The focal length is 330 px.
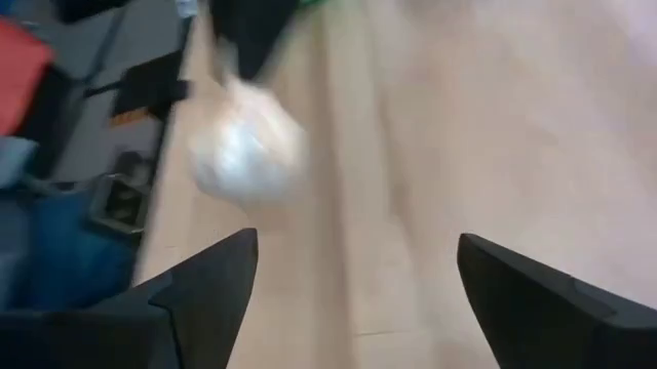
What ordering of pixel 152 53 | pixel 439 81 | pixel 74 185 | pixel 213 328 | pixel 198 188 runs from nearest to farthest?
pixel 213 328
pixel 439 81
pixel 198 188
pixel 74 185
pixel 152 53

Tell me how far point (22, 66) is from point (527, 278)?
2629mm

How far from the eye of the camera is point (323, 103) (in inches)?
12.22

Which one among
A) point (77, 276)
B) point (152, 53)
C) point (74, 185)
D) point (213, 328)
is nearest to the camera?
point (213, 328)

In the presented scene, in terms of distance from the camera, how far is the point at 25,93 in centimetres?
183.3

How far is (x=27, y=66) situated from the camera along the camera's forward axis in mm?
1899

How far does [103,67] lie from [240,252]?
270.3 cm

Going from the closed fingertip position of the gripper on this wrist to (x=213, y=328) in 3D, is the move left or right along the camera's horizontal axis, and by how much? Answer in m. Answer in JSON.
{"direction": "left", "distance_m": 0.037}

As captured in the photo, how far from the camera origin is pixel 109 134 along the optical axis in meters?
1.806

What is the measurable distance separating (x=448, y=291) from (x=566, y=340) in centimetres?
14.7

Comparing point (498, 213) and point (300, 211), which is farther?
point (300, 211)

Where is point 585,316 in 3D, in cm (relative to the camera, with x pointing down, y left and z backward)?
(2.4, -4.7, -6.0)

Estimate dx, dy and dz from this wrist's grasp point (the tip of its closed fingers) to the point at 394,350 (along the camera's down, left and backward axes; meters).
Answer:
(0.080, -0.029, -0.090)

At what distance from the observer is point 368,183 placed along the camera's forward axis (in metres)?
0.257

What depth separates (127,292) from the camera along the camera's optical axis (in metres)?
0.064

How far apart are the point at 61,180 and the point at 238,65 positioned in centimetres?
212.5

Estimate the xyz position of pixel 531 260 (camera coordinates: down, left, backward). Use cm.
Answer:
(1.9, -5.1, -8.4)

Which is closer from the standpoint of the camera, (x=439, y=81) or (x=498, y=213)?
(x=498, y=213)

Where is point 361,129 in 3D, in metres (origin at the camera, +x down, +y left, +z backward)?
(-0.048, -0.028, -0.283)

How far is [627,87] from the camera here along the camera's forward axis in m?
0.230

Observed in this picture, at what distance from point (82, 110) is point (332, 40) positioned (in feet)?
7.471

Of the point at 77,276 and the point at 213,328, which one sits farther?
the point at 77,276

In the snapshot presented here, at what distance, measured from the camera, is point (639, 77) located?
0.231m

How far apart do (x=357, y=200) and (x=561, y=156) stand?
14.1 cm

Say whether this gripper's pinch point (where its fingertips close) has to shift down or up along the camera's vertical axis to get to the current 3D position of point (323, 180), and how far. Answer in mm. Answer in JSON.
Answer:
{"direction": "up", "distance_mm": 23}

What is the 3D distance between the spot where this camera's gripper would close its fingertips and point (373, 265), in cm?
12.4

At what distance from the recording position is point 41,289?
61.5cm
